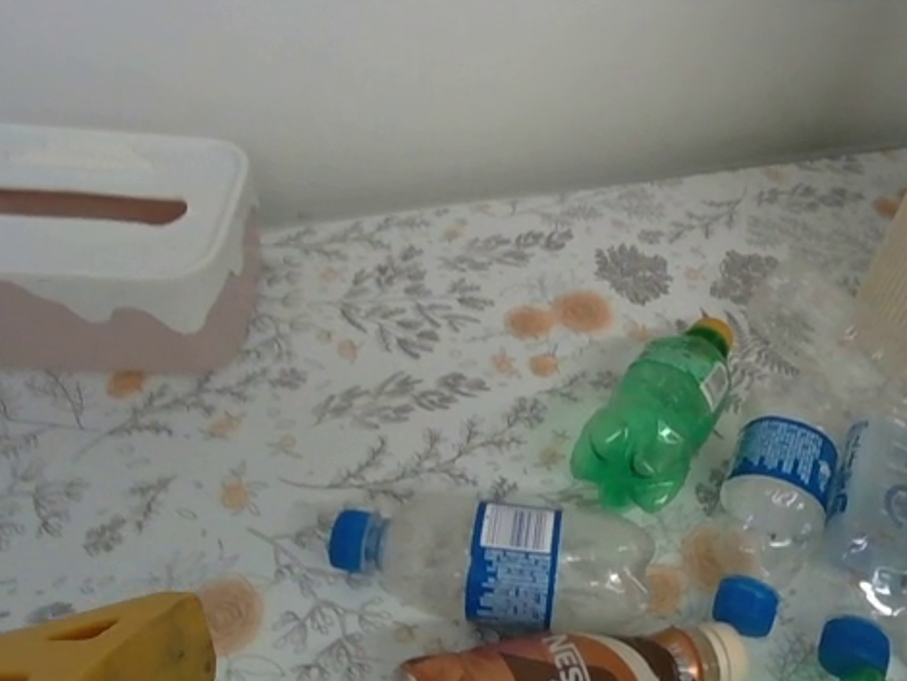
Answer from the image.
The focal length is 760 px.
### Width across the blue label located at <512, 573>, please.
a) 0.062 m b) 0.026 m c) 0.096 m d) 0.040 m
d) 0.040 m

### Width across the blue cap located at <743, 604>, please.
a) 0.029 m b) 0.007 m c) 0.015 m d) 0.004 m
a) 0.029 m

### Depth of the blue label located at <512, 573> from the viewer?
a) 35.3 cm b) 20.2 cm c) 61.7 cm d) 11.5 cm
a) 35.3 cm

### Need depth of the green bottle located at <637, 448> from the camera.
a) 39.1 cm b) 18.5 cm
a) 39.1 cm

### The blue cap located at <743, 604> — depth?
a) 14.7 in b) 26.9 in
a) 14.7 in

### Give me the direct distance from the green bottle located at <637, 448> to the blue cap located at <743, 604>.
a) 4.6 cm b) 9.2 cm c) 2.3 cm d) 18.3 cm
b) 9.2 cm

